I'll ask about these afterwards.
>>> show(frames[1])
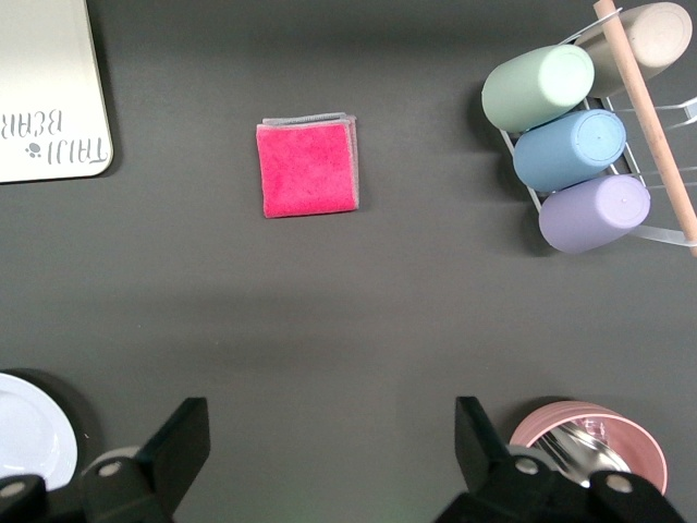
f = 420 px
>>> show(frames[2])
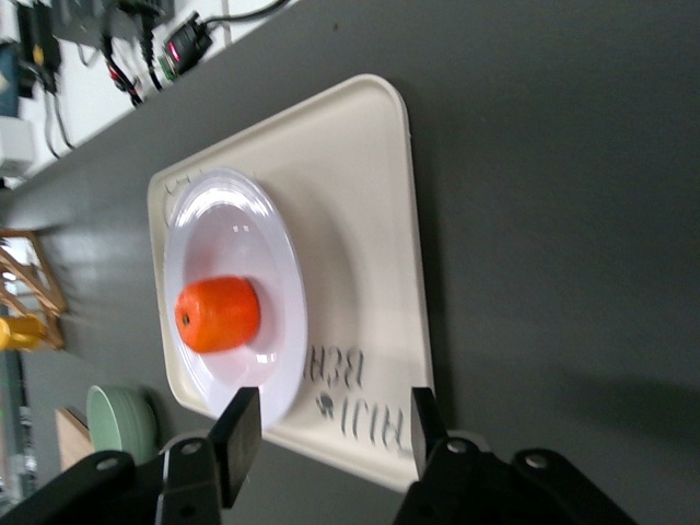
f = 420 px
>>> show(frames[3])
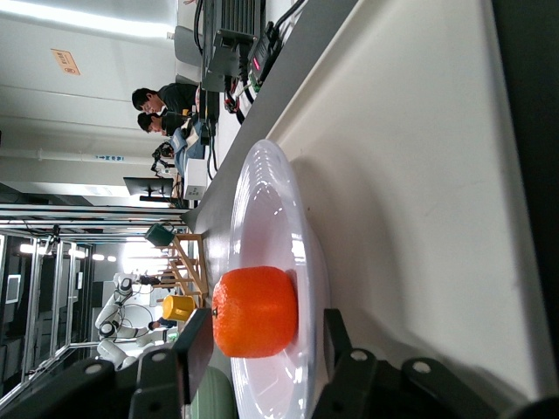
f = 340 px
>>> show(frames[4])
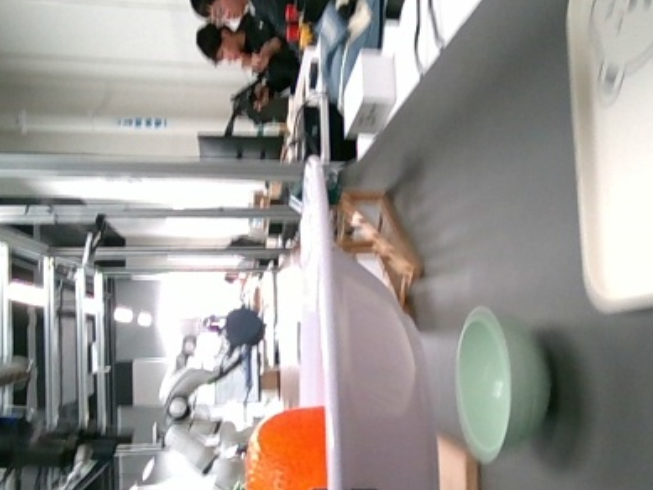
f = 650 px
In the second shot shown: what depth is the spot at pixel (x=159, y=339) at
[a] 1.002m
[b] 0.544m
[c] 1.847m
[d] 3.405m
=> b
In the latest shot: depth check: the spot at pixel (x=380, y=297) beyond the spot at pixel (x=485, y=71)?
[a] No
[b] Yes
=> a
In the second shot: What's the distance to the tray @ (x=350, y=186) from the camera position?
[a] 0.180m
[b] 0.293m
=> b
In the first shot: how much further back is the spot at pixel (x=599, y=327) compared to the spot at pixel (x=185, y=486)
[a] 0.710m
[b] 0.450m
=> b
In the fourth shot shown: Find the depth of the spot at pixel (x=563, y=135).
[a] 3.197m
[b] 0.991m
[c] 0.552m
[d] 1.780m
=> c
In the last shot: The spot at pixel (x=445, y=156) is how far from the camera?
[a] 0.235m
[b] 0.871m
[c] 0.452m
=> b
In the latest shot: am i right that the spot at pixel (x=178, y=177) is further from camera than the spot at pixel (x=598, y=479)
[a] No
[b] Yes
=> b
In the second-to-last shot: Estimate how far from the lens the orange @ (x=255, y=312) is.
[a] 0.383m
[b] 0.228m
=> b
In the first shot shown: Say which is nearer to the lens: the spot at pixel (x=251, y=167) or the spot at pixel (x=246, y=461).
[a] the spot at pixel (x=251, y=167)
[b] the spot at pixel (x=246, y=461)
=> a
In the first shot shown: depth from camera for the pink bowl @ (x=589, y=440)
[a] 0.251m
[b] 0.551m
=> b
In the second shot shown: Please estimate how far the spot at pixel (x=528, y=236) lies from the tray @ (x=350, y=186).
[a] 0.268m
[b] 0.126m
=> b
